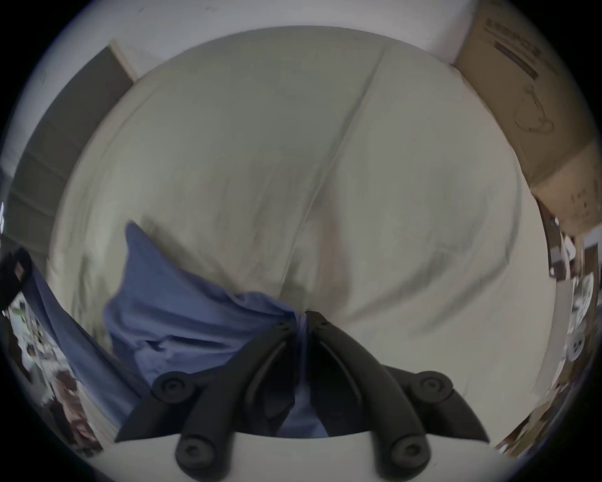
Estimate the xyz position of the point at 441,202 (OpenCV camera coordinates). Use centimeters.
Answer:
(12.6, -3.5, 12.5)

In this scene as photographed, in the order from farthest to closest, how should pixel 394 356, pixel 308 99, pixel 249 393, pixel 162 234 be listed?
pixel 308 99 → pixel 162 234 → pixel 394 356 → pixel 249 393

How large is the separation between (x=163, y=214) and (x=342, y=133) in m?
0.188

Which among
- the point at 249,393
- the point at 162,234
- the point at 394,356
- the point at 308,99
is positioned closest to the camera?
the point at 249,393

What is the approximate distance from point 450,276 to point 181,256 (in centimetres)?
22.5

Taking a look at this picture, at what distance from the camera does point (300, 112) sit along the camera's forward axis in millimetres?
154

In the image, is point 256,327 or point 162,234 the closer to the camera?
point 256,327

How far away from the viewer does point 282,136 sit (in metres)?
0.147

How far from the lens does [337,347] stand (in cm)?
6.9

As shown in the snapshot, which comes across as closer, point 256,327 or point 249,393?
point 249,393

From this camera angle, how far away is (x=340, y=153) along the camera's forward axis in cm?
13.9

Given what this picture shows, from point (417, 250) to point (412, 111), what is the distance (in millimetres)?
179

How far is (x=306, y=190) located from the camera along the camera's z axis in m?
0.133

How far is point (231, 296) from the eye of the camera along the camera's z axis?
0.116 meters

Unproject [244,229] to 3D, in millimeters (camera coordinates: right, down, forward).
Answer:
(-43, -9, 130)

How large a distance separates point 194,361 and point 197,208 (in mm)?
132

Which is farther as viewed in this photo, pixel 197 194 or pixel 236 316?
pixel 197 194

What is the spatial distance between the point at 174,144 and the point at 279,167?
14.8 cm

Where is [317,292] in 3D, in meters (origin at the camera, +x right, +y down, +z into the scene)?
(0.011, 0.035, 0.117)

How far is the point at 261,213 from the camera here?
13.2cm

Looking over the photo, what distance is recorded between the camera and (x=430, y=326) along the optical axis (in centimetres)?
10.4

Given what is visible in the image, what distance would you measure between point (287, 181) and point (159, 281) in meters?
0.140

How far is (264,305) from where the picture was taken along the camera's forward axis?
0.115 m
